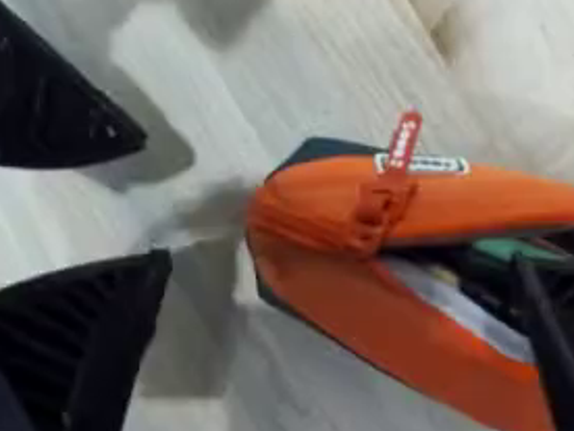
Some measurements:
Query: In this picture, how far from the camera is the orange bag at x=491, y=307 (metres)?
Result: 0.257
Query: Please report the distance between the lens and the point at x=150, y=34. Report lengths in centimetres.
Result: 34.8
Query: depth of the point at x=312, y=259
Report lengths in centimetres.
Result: 27.9
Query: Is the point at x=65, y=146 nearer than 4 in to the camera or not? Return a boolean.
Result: False
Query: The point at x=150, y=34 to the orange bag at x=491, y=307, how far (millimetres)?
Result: 196
